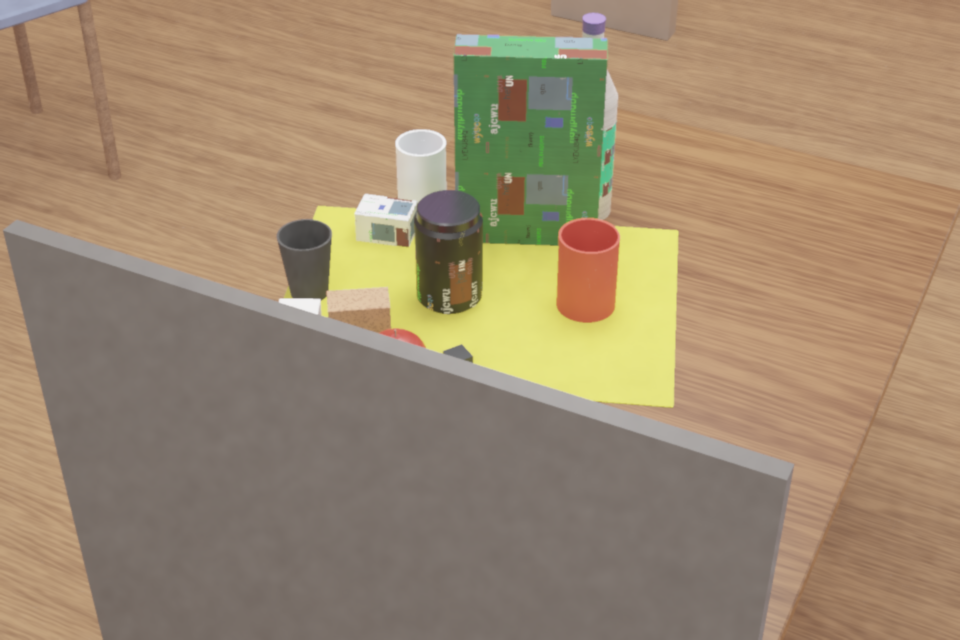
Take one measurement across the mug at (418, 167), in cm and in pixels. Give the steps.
Actual size ~ 6.8 cm
Edges: (397, 167), (445, 167)
Size in the image = 445 - 397 = 48 px
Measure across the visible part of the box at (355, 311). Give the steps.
Actual size ~ 7.6 cm
Edges: (328, 313), (389, 309)
Size in the image = sqrt((389 - 328)**2 + (313 - 309)**2) = 61 px
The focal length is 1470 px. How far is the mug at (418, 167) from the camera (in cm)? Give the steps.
Depth = focal length * actual size / size in the image = 1470 * 6.8 / 48 = 208.2 cm
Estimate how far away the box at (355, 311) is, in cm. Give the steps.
Depth = focal length * actual size / size in the image = 1470 * 7.6 / 61 = 183.1 cm
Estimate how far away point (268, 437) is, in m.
1.385
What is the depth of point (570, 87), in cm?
188.3
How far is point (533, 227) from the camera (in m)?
2.021
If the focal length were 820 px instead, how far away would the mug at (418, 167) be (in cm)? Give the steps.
Depth = focal length * actual size / size in the image = 820 * 6.8 / 48 = 116.2 cm
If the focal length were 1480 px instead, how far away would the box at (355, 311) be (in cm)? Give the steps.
Depth = focal length * actual size / size in the image = 1480 * 7.6 / 61 = 184.4 cm
